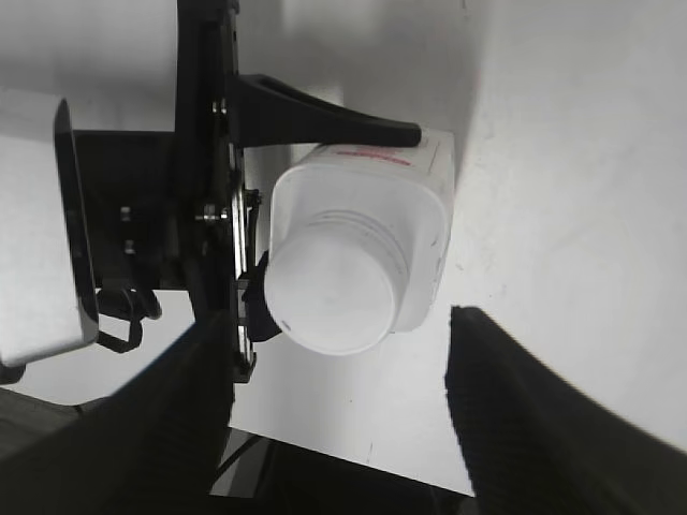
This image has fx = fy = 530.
<question>What's the camera depth reading for the cap at (331,293)?
1) 0.31 m
2) 0.15 m
3) 0.07 m
4) 0.65 m</question>
<answer>2)</answer>
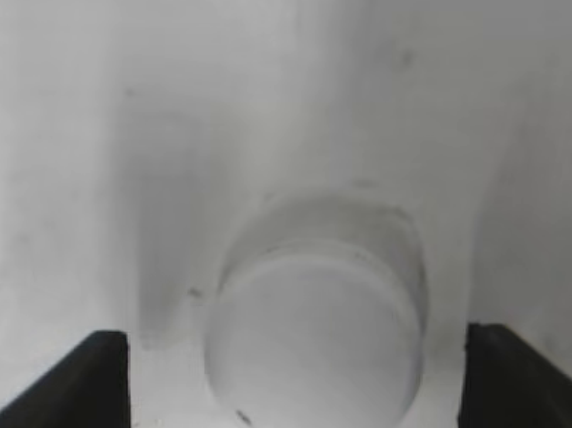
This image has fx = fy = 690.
<question>What's the camera depth reading for the cap at (315,347)?
1) 0.04 m
2) 0.12 m
3) 0.07 m</question>
<answer>2)</answer>
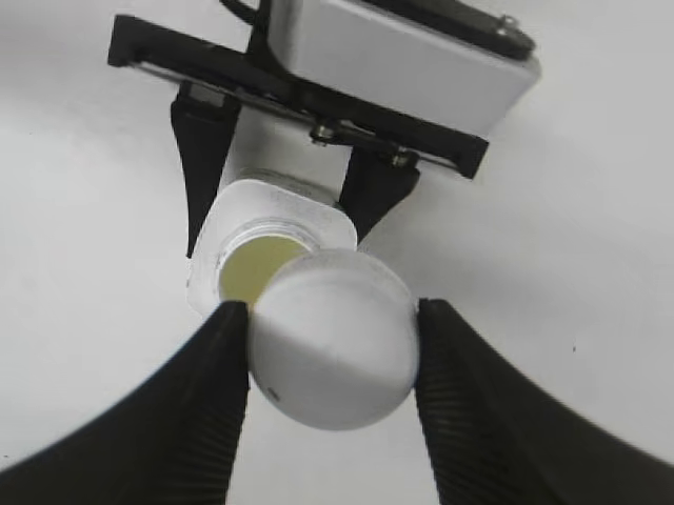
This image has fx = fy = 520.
<question>What's the camera depth reading for the cap at (332,354)?
1) 0.07 m
2) 0.02 m
3) 0.11 m
4) 0.04 m</question>
<answer>3)</answer>
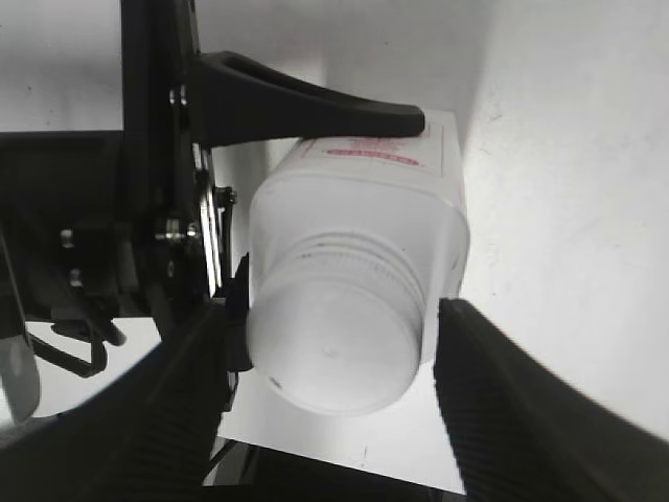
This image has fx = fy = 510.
<question>What's the camera depth reading for the surface at (23,124)?
1) 0.26 m
2) 0.18 m</question>
<answer>1)</answer>
